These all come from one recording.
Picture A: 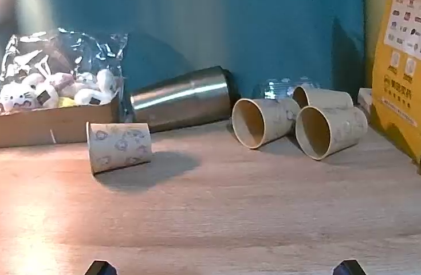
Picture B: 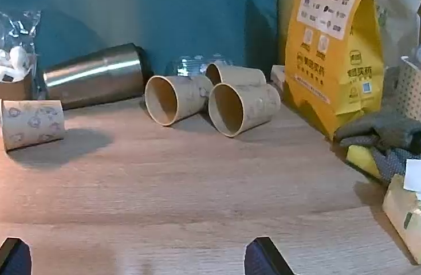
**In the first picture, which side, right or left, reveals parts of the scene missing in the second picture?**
Left.

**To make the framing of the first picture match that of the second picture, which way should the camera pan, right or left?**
Right.

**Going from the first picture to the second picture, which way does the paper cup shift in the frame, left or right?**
Left.

